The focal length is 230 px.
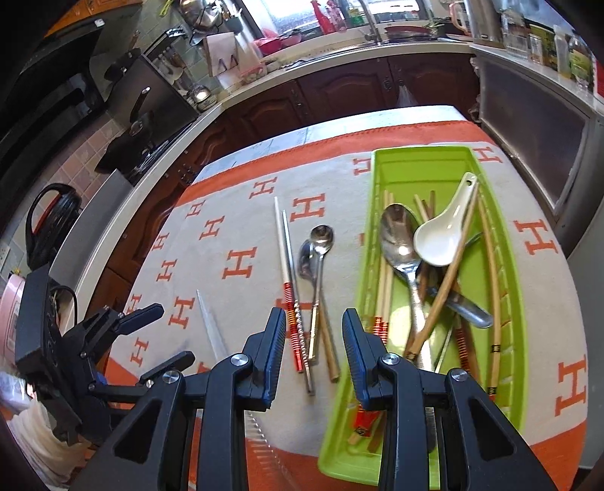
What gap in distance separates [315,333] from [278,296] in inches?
2.44

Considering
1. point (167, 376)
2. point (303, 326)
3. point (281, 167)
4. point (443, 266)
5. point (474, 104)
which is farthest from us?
point (474, 104)

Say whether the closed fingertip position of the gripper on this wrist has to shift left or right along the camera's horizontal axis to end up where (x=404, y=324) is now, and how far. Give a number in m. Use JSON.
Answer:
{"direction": "right", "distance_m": 0.072}

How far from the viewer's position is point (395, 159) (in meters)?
0.238

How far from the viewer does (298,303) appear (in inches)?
8.56

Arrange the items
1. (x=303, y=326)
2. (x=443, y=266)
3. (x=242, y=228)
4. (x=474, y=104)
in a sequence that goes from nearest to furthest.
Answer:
1. (x=443, y=266)
2. (x=303, y=326)
3. (x=242, y=228)
4. (x=474, y=104)

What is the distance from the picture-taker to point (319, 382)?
169 mm

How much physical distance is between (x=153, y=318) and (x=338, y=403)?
19.1cm

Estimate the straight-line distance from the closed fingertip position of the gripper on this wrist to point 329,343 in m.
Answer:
0.063

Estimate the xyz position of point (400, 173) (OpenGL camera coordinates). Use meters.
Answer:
(0.104, 0.103, -0.248)

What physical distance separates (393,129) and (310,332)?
13.94 inches

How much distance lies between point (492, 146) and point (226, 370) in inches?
16.03

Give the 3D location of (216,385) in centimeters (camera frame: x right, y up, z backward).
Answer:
(-3.2, -4.2, -6.4)

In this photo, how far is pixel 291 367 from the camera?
0.606ft

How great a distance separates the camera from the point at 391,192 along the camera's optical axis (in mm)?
248

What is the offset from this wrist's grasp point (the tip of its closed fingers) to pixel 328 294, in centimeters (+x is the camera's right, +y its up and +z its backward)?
(1.4, 0.5, -8.5)

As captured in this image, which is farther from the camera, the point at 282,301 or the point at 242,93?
the point at 242,93

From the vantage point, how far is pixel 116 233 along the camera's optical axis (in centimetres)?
41.6

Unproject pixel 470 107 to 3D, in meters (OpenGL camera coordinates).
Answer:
(0.670, 0.643, -0.647)

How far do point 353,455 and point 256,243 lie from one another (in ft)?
0.843

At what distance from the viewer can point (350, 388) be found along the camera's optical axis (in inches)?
4.94

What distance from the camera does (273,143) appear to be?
0.483 meters

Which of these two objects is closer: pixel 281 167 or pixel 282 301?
pixel 282 301

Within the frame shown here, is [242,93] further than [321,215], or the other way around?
[242,93]

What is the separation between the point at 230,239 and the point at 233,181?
17.7 centimetres

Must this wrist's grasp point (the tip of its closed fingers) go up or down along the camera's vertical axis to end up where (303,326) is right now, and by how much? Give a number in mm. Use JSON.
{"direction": "down", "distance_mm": 24}

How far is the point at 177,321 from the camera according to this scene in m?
0.269
